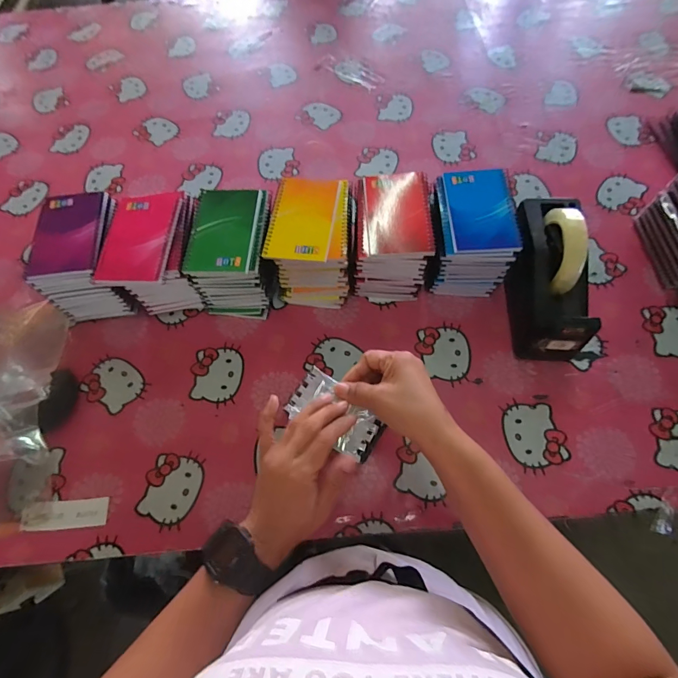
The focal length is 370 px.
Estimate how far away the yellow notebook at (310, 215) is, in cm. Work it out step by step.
Opposite edges: (267, 229), (346, 229)
Real span ≈ 10.4 cm
Apparent span = 346 - 267 = 79 px
Depth = focal length · real span / apparent span = 370 · 10.4 / 79 = 48.7 cm
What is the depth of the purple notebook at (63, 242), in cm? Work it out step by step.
Opposite edges: (107, 194), (28, 280)
Real span ≈ 15.1 cm
Apparent span = √((107 - 28)² + (280 - 194)²) = 117 px
Depth = focal length · real span / apparent span = 370 · 15.1 / 117 = 47.8 cm
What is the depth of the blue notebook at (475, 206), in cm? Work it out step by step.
Opposite edges: (473, 171), (488, 253)
Real span ≈ 10.9 cm
Apparent span = √((488 - 473)² + (253 - 171)²) = 83 px
Depth = focal length · real span / apparent span = 370 · 10.9 / 83 = 48.6 cm
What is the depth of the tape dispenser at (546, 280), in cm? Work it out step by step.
Opposite edges: (538, 198), (560, 361)
Real span ≈ 21.5 cm
Apparent span = √((560 - 538)² + (361 - 198)²) = 164 px
Depth = focal length · real span / apparent span = 370 · 21.5 / 164 = 48.5 cm
